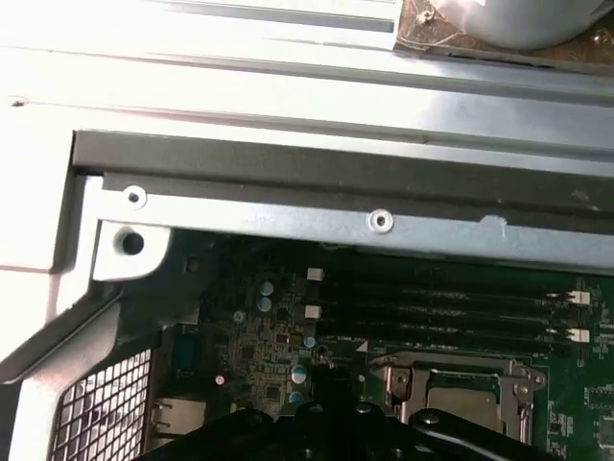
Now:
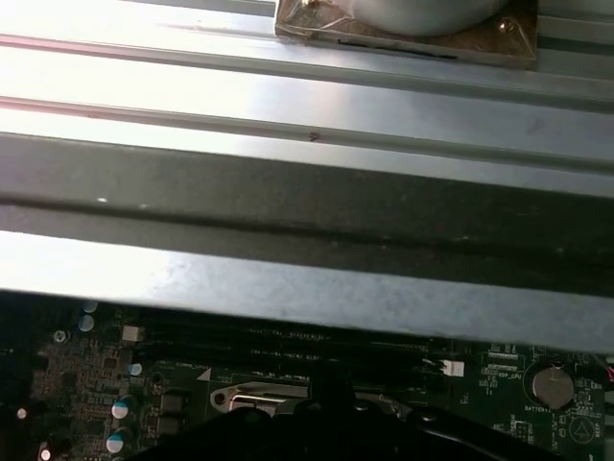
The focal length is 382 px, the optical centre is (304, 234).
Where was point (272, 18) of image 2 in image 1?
[392, 34]
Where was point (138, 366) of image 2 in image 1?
[312, 339]
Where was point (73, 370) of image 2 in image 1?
[250, 344]
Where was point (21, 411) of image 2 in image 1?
[219, 378]
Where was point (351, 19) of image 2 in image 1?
[463, 35]
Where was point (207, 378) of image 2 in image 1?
[365, 349]
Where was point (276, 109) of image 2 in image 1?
[397, 116]
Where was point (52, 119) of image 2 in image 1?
[199, 127]
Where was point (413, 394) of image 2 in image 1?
[536, 359]
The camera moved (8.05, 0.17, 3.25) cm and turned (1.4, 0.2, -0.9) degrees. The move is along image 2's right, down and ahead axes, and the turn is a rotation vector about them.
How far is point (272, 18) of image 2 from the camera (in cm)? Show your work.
Match in image 1: (392, 34)
Lens distortion: small
Corrected for the turn = (392, 34) rotated by (-1.4, -0.2, 0.9) degrees = (393, 47)
Disparity in x = 393 - 272 = 121 px
Pixels from centre = 393 - 304 = 89 px
Depth = (focal length * move right - pixels from centre * move ahead) / disparity = (382 * 8.05 - 89 * 3.25) / 121 = (3075.1 - 289.25) / 121 = 2785.85 / 121 = 23.0 cm
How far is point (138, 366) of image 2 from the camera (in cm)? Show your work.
Match in image 1: (312, 339)
Lens distortion: small
Corrected for the turn = (312, 339) rotated by (-1.4, -0.2, 0.9) degrees = (309, 349)
Disparity in x = 309 - 138 = 171 px
Pixels from centre = 309 - 304 = 5 px
Depth = (focal length * move right - pixels from centre * move ahead) / disparity = (382 * 8.05 - 5 * 3.25) / 171 = (3075.1 - 16.25) / 171 = 3058.85 / 171 = 17.9 cm
